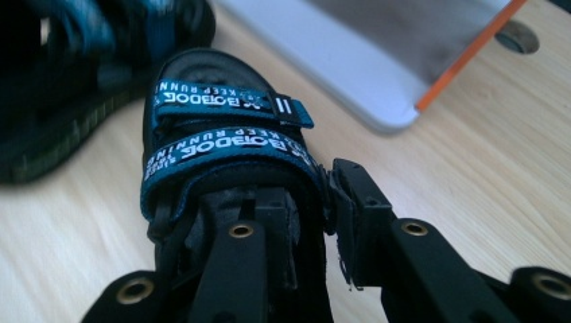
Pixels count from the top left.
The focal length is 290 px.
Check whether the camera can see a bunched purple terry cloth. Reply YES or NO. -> NO
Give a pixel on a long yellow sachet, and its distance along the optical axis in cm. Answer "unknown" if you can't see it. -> unknown
Where in the image do you see a black sandal, and how far from the camera (in cm)? Answer "unknown" if you can't see it. -> x=229, y=175, 9 centimetres
